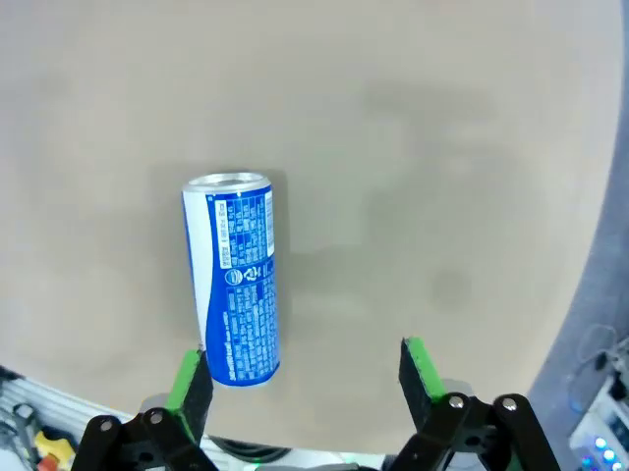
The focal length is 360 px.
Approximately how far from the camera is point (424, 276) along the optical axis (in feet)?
0.793

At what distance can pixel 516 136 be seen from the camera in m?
0.207

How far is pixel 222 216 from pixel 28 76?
22.5 centimetres

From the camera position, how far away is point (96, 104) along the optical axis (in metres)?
0.207

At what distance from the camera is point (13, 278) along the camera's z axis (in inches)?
10.09

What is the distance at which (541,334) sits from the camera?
0.845ft

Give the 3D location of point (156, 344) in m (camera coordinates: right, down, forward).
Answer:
(-0.131, 0.084, 0.269)

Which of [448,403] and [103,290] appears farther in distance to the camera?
[103,290]

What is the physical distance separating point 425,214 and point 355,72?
0.337ft

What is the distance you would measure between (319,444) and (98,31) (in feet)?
1.304

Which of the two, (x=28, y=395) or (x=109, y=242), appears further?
(x=28, y=395)

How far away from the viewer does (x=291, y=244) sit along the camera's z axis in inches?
9.33

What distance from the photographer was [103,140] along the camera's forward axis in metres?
0.216

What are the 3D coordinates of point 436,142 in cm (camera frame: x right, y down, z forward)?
(7.9, -6.5, 21.2)

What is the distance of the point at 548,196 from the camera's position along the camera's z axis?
0.720 feet

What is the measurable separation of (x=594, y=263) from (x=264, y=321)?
1.543 m

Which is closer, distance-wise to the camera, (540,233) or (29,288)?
(540,233)
